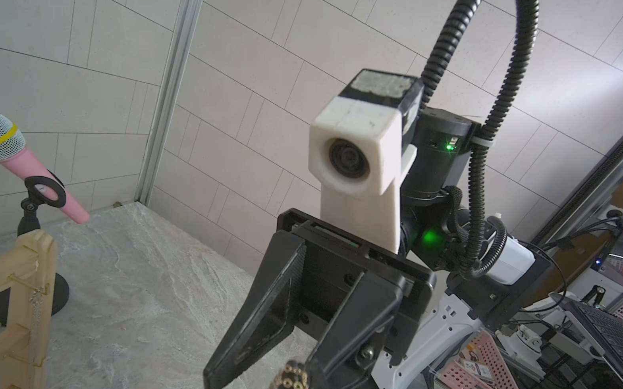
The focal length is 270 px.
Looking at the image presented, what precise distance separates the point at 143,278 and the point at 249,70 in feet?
1.73

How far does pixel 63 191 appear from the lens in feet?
1.25

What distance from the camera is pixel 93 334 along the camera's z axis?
427 millimetres

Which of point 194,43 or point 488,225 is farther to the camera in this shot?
point 194,43

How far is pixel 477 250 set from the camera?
0.23 m

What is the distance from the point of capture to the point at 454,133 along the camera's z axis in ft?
0.67

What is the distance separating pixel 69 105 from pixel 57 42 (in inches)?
4.27

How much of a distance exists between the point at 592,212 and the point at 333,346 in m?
0.73

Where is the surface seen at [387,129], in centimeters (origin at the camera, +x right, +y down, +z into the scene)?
(2.8, -2.2, 10.4)

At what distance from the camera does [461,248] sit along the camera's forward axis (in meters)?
0.24

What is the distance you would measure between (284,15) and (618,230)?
74.8 cm

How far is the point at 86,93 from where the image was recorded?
0.56 meters

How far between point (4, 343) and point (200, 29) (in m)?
0.69

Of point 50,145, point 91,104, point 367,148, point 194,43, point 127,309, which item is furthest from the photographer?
point 194,43

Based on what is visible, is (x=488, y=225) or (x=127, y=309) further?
(x=127, y=309)

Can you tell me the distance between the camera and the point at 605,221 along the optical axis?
49.4 centimetres

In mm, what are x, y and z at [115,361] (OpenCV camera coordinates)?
(-322, 256, 407)

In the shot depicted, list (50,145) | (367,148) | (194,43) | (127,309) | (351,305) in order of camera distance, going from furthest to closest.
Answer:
(194,43) → (50,145) → (127,309) → (351,305) → (367,148)

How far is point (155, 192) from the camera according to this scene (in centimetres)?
82.8

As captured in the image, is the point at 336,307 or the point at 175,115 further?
the point at 175,115

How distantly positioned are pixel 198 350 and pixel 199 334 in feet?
0.12

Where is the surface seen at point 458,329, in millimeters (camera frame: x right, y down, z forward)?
(223, 194, 394)

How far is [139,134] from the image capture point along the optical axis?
0.73 metres
